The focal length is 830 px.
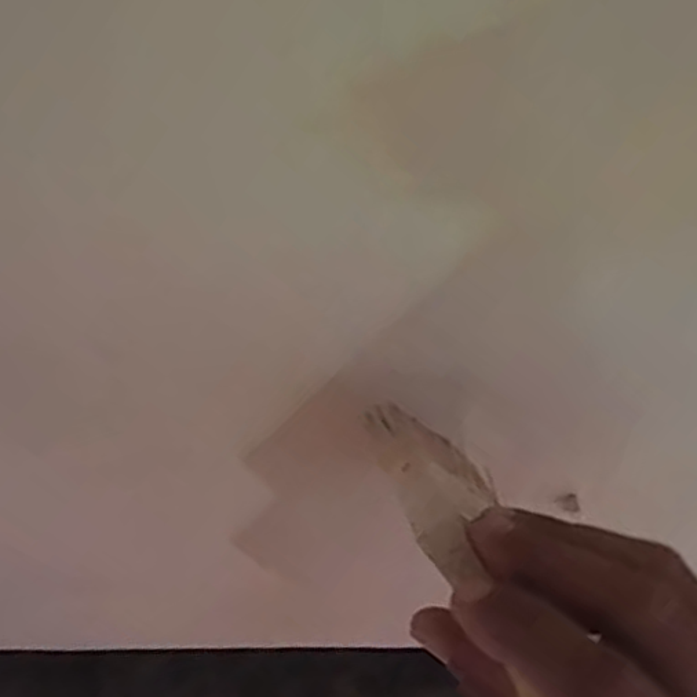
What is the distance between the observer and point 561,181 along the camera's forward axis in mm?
297

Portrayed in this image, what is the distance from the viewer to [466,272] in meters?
0.311

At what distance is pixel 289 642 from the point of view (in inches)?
16.66

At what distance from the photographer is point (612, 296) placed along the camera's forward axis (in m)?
0.320

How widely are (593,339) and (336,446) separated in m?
0.112

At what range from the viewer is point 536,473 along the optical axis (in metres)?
0.359

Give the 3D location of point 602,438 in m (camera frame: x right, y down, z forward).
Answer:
(0.107, 0.040, 0.355)

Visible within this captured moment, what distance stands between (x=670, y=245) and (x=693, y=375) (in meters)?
0.061

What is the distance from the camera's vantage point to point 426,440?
0.303 meters

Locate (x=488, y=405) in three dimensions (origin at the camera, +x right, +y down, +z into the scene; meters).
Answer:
(0.055, 0.024, 0.335)

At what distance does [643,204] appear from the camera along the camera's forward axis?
0.302 meters

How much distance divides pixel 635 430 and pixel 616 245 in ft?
0.287

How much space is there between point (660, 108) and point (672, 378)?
109mm

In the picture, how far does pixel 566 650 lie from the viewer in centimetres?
20.3

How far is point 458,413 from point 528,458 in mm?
41

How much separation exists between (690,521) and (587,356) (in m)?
0.113

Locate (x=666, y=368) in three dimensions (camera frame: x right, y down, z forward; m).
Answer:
(0.126, 0.010, 0.341)

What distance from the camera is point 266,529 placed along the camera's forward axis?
379mm
